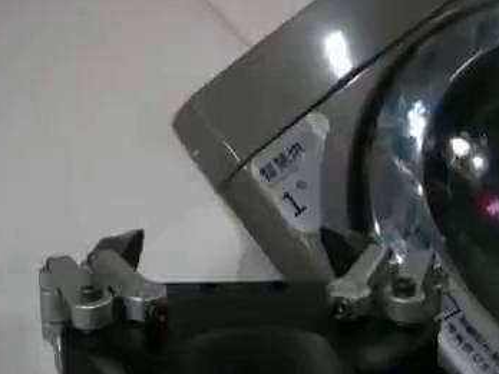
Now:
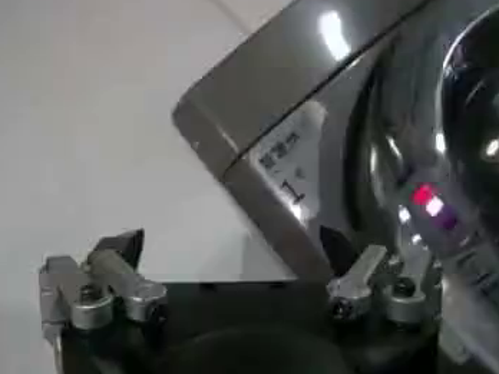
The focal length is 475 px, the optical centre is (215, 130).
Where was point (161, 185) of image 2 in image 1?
[158, 197]
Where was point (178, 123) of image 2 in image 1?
[178, 132]
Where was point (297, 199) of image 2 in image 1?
[298, 212]
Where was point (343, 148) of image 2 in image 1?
[345, 161]
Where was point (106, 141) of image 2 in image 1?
[105, 150]
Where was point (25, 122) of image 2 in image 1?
[23, 129]
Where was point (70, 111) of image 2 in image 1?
[70, 119]
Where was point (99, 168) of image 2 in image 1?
[96, 178]
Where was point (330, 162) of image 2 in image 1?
[331, 175]
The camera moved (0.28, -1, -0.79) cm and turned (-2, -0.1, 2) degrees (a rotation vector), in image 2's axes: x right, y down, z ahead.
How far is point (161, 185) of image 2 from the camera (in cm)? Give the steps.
Same point in image 1: (158, 197)
Lens distortion: small
Without the rotation = (158, 197) rotated by (2, 0.1, -2) degrees = (161, 182)
Shift in y = 182 - 185 = -3 px, too small to triangulate
Estimated depth ~ 150.1 cm
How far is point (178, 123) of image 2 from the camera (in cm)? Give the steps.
Same point in image 1: (178, 132)
Lens distortion: small
Without the rotation = (178, 132) rotated by (2, 0.1, -2) degrees = (179, 117)
Shift in y = 117 - 123 = -6 px, too small to triangulate
Estimated depth ~ 71.1 cm
